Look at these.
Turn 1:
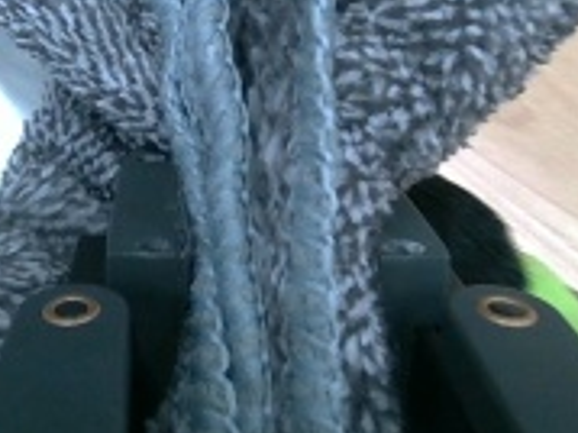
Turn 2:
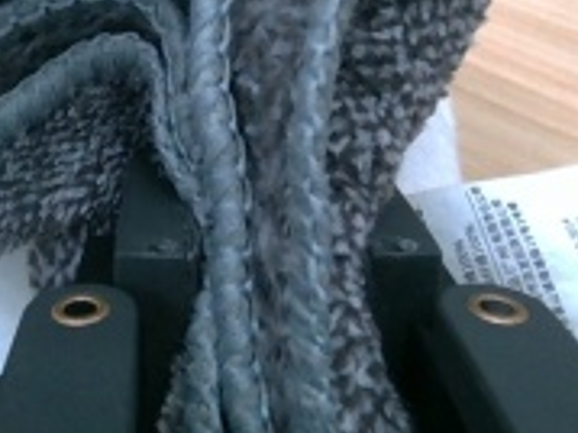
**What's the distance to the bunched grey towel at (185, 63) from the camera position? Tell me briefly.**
About 0.083 m from the camera.

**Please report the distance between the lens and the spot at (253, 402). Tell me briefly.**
0.073 m from the camera.

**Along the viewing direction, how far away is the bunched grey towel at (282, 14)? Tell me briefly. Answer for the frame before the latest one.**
0.080 m.

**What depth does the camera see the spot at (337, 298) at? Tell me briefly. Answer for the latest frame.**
The depth is 0.075 m.

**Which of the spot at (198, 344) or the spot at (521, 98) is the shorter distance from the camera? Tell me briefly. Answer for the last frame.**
The closer one is the spot at (198, 344).

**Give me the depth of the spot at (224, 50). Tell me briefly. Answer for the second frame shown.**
0.080 m.

